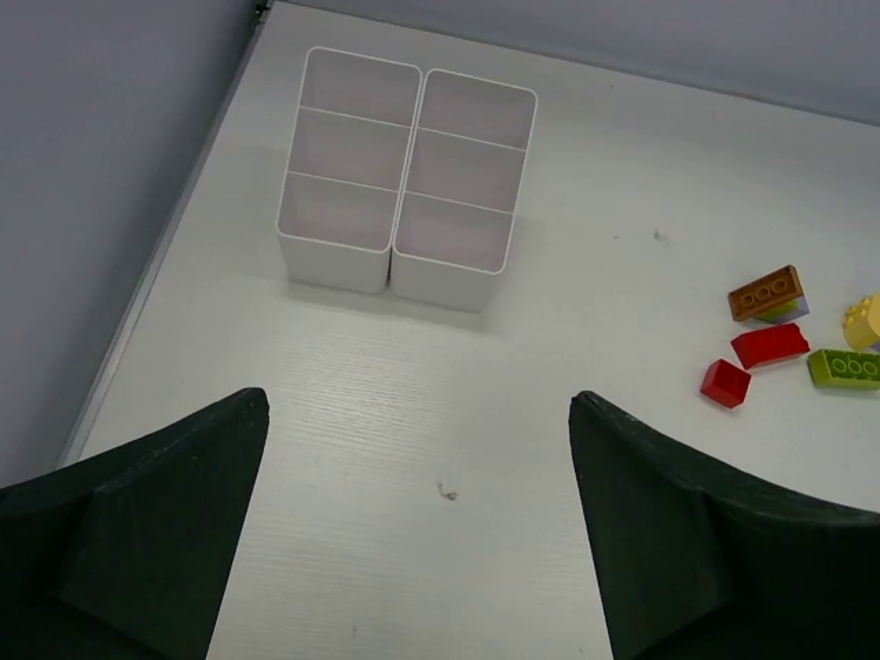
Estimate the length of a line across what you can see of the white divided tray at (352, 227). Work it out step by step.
Physical span ≈ 19.3 cm
Opposite edges: (326, 285), (365, 56)
Span in the image = √((365 - 326)² + (285 - 56)²) = 232 px
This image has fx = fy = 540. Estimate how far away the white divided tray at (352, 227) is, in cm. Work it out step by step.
Depth = focal length × physical span / span in the image = 540 × 19.3 / 232 = 44.9 cm
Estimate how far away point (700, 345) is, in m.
0.51
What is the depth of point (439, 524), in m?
0.42
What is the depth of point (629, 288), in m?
0.53
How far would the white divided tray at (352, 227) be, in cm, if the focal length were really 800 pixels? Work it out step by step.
Depth = focal length × physical span / span in the image = 800 × 19.3 / 232 = 66.6 cm
